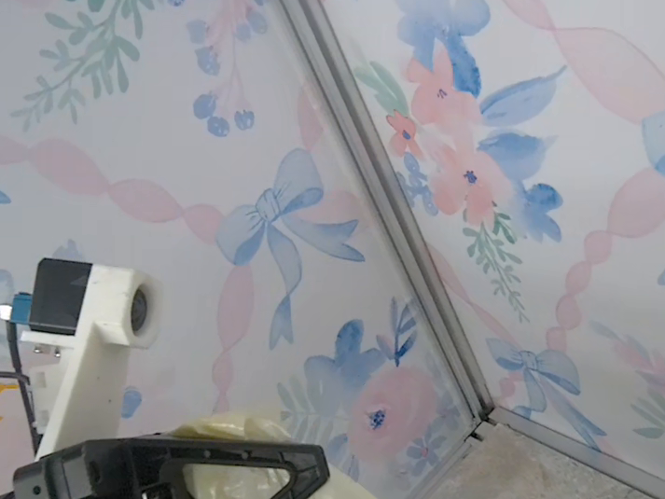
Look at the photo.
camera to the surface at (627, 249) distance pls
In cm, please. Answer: 53.5
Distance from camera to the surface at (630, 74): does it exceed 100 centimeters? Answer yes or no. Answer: No.
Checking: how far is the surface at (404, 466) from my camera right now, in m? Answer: 0.843
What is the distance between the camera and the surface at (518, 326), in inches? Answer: 28.6
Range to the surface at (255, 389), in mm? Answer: 709
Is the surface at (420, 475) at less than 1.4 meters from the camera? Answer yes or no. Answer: Yes.
